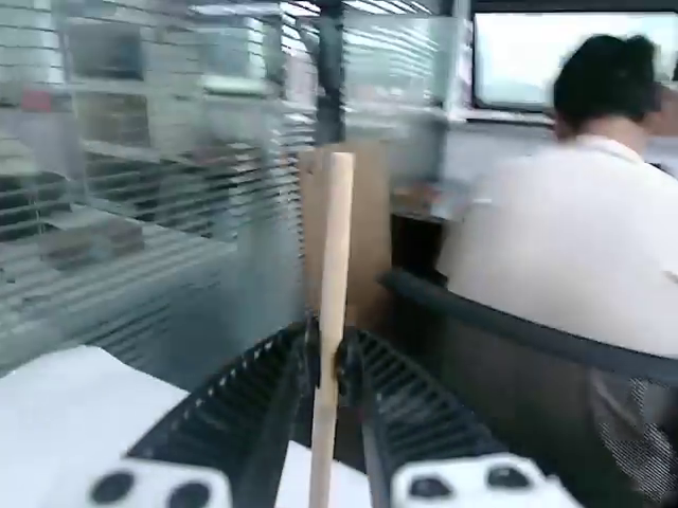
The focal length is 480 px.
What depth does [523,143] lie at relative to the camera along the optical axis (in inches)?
90.80

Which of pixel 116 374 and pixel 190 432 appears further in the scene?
pixel 116 374

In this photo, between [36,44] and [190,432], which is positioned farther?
[36,44]

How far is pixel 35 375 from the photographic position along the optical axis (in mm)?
697

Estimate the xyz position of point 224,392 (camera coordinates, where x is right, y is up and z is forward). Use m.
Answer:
(-0.027, -0.029, 0.100)

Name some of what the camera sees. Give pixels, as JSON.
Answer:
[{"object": "single chopstick", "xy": [335, 242]}]

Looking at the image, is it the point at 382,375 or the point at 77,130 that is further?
the point at 77,130

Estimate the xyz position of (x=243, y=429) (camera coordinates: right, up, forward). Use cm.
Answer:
(-2.0, -3.3, 9.0)

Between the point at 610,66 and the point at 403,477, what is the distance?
0.99 metres

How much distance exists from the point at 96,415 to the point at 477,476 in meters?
0.68

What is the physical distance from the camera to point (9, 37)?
70.2 cm

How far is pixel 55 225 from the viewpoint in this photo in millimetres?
808

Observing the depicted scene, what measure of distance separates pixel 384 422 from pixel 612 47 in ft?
3.28

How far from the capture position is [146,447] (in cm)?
8.4

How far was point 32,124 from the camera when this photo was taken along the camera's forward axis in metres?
0.75

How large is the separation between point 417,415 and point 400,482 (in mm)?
18

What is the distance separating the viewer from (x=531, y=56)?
2273mm

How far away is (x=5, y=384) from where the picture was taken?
26.23 inches
